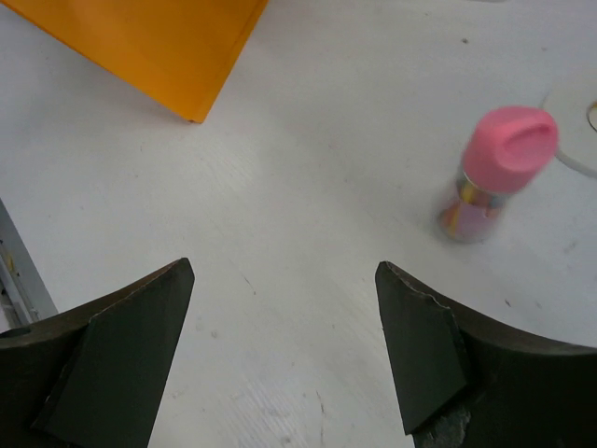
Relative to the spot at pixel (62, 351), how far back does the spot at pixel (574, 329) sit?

~0.196 meters.

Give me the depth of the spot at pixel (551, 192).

~0.303 meters.

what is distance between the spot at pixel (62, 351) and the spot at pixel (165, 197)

~0.313 meters.

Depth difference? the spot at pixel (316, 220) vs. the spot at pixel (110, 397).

~0.242 meters.

